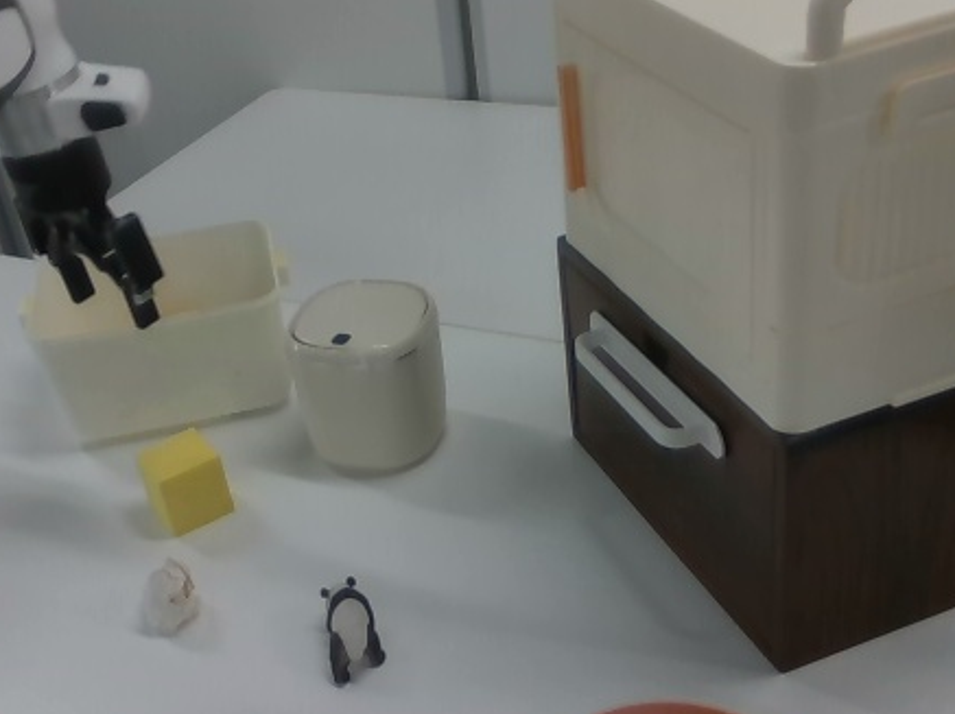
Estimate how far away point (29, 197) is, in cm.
104.1
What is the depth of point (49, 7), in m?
0.98
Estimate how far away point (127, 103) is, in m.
1.00
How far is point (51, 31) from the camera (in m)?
0.99
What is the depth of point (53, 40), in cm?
99.0
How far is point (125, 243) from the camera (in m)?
1.05
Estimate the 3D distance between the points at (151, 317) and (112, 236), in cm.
9.0
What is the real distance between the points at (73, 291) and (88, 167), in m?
0.15
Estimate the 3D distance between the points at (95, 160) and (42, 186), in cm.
4.7
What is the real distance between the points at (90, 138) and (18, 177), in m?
0.06
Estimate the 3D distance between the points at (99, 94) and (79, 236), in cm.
12.6
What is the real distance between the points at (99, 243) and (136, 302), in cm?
5.6
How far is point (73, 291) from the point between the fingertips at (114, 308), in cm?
4.5
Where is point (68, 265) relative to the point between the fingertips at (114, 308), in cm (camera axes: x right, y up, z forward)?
-4.1, 3.8, 0.5
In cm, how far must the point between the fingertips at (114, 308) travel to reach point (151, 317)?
5.6
